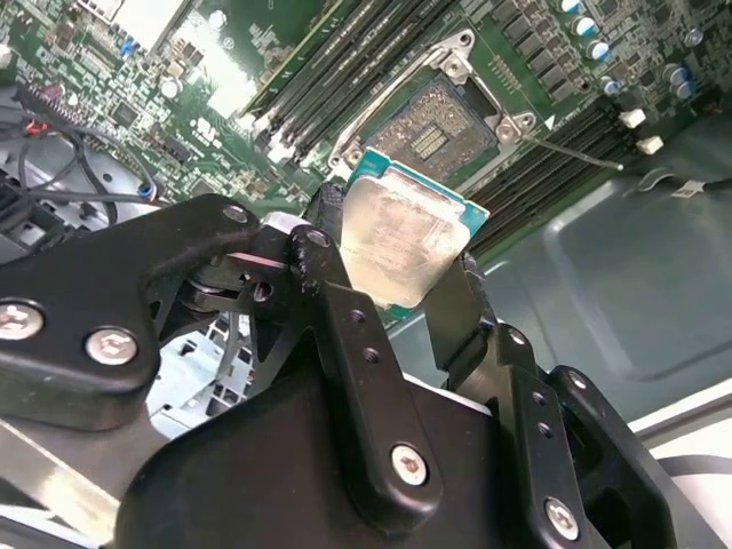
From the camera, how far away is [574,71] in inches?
9.11

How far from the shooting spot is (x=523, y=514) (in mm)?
65

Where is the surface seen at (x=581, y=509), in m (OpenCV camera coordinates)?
(0.034, 0.037, 0.070)

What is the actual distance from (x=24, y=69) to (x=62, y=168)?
0.06m

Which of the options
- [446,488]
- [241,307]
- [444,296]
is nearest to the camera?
[446,488]

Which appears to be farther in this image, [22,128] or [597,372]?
[22,128]

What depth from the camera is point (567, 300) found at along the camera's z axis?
237 mm

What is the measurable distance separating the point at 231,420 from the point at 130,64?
242 millimetres

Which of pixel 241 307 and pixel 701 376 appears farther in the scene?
pixel 701 376

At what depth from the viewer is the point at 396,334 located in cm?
33.4

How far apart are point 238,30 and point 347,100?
6.4 centimetres

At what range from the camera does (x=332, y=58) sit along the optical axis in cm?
23.0

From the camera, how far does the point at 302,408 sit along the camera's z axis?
71 mm

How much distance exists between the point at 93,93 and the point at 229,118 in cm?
7.5

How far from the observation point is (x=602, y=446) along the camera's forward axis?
9.6cm

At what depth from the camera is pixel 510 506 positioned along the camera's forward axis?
0.227ft

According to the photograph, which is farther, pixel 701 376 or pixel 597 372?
pixel 597 372

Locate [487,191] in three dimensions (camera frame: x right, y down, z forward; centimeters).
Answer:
(7.4, -4.8, 27.2)

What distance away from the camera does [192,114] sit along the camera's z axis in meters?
0.25

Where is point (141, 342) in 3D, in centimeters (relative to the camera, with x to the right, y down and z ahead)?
(-3.1, 1.0, 6.3)

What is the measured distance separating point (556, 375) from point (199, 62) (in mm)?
228

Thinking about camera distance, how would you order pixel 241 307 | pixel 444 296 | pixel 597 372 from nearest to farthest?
pixel 241 307 → pixel 444 296 → pixel 597 372

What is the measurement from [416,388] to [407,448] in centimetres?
2.3
